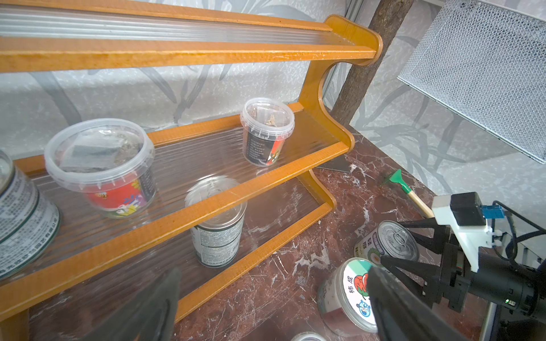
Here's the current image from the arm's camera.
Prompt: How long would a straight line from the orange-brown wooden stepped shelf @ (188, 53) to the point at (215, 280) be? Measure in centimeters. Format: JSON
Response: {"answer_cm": 27.8}

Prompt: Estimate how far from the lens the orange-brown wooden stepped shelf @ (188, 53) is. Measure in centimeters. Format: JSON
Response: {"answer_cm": 13.1}

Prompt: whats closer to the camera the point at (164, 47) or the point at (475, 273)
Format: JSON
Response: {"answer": "point at (164, 47)"}

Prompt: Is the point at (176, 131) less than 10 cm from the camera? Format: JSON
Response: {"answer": false}

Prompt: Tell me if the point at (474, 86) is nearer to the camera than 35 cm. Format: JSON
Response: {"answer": false}

